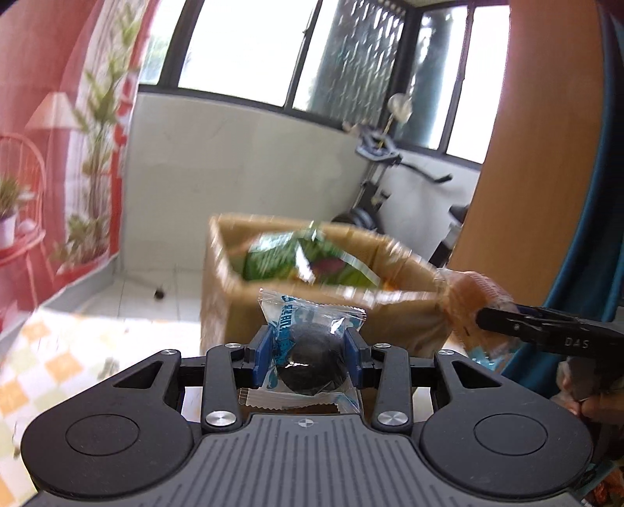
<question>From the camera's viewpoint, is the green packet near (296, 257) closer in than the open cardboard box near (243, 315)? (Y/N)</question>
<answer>N</answer>
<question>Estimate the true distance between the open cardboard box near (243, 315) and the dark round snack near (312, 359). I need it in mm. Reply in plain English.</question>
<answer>The direct distance between the open cardboard box near (243, 315) and the dark round snack near (312, 359) works out to 92 millimetres.</answer>
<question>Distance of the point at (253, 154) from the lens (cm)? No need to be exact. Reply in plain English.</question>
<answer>In this image, the depth of the point at (253, 154) is roughly 157 centimetres.</answer>
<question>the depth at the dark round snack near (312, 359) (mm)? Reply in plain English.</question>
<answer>The dark round snack near (312, 359) appears at a camera distance of 130 millimetres.</answer>
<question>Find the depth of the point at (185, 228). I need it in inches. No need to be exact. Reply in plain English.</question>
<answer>The point at (185, 228) has a depth from the camera of 62 inches.</answer>
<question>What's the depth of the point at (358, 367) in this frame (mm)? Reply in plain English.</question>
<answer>The point at (358, 367) is at a depth of 98 millimetres.</answer>
